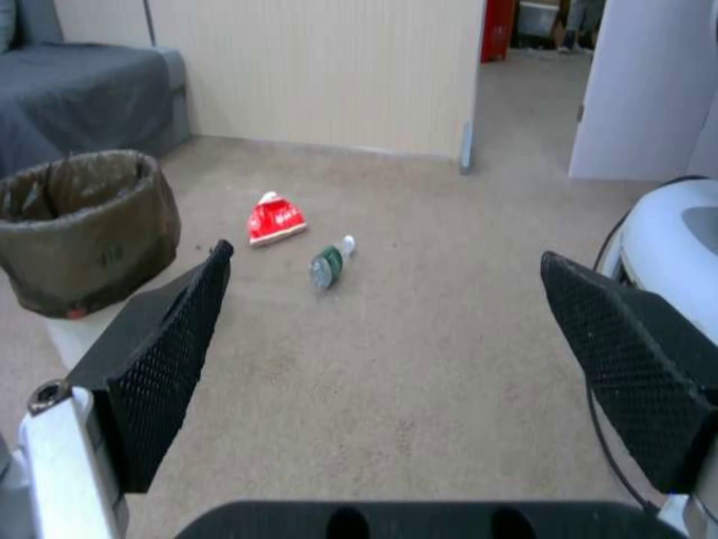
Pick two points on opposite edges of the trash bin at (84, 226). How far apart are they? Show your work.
True span ~ 26.3 cm
Endpoints: (66, 158), (107, 305)
Apparent span = sqrt((107 - 66)**2 + (305 - 158)**2) = 153 px
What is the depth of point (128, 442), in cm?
7.2
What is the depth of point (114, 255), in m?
0.58
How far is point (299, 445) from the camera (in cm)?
57.0
